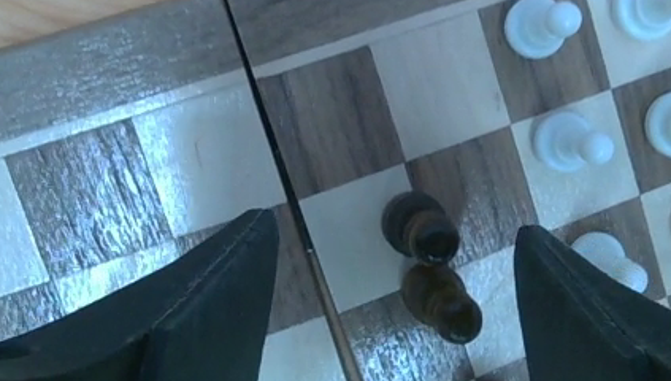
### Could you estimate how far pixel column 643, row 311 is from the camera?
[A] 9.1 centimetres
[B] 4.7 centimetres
[A]

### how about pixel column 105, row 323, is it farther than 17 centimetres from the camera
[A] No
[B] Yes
[A]

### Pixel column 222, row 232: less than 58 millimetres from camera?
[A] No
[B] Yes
[A]

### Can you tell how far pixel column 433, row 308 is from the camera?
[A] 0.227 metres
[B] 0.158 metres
[B]

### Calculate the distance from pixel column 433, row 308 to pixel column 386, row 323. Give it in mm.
23 millimetres

